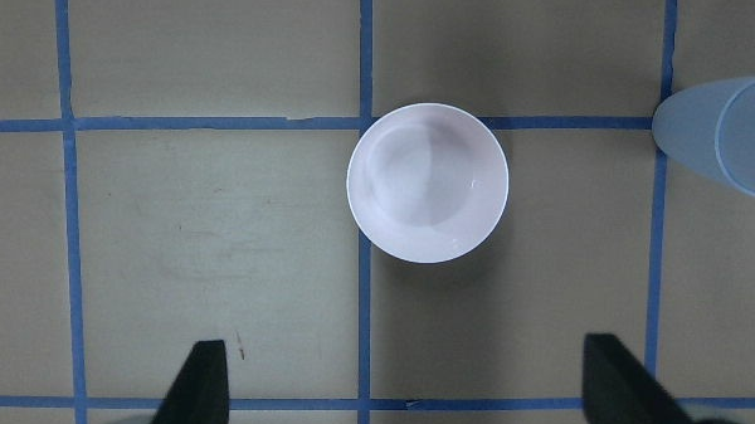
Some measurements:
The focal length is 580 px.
| jaw tips to the blue cup forward along the gripper's pointing direction | 8.9 in |
| offset from gripper axis to the blue cup | Right: 8.3 in and up: 1.6 in |
